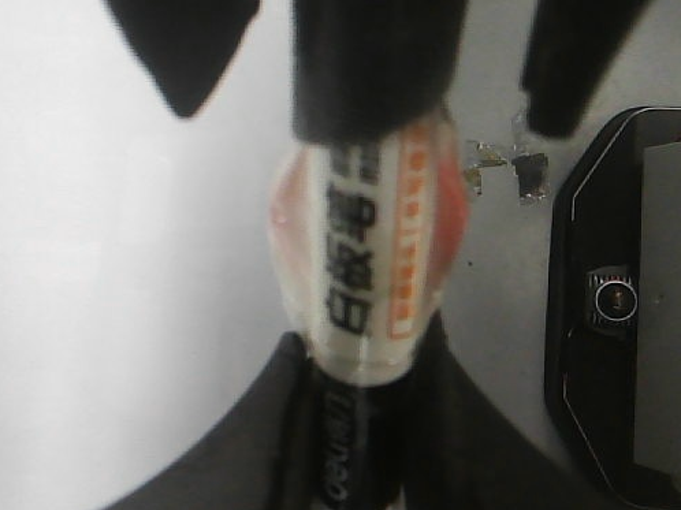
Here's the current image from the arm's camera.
distance from camera to the marker at (x=360, y=263)? Reply in plain English.
Relative to the camera, the marker at (x=360, y=263) sits at a depth of 0.089 metres.
Estimate the camera's range to the point at (x=503, y=361). Reply in plain English.
In camera coordinates, the point at (x=503, y=361) has a depth of 1.022 metres.
What is the depth value of the point at (x=540, y=424)? Reply in plain English.
The distance between the lens and the point at (x=540, y=424) is 1.006 metres.
What's the distance from my viewpoint to the point at (x=639, y=465)? Reply in plain English.
The point at (x=639, y=465) is at a depth of 0.823 metres.
Quick one: depth of the point at (x=610, y=237)? Reply in plain English.
In this image, the depth of the point at (x=610, y=237) is roughly 0.878 metres.
Has the point at (x=405, y=405) got more than 0.05 metres of space between it and the camera?
Yes
Camera-to-point at (x=475, y=245) range? Reply in plain English.
The camera is separated from the point at (x=475, y=245) by 1.041 metres.
